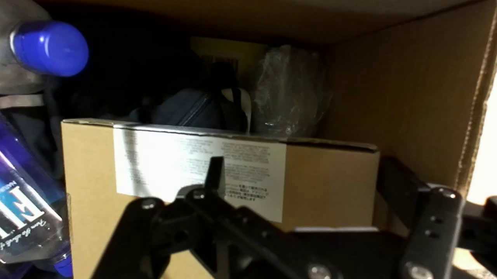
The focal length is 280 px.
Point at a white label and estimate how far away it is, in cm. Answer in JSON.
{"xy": [163, 159], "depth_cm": 18.3}
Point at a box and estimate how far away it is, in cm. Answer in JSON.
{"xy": [303, 179], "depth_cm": 16.4}
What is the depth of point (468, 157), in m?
0.122
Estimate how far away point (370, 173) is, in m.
0.155
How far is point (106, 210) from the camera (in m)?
0.202
